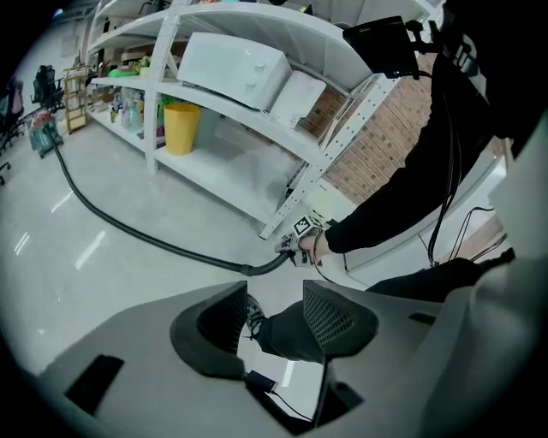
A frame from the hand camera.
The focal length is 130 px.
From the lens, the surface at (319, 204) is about 685 millimeters away.
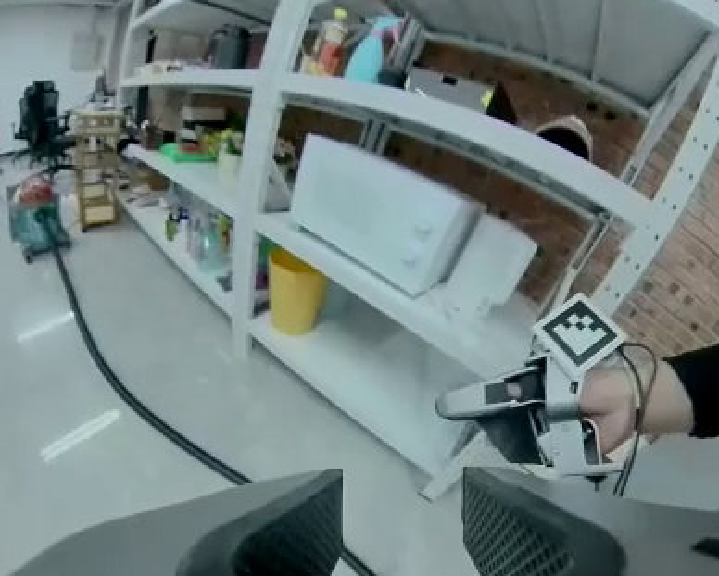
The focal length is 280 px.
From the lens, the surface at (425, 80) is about 533 millimeters away.
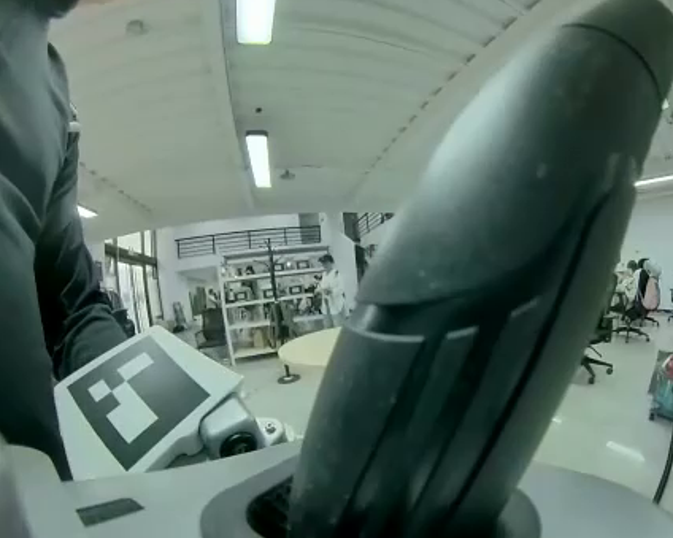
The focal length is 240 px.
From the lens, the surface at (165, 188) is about 3296 millimeters away.
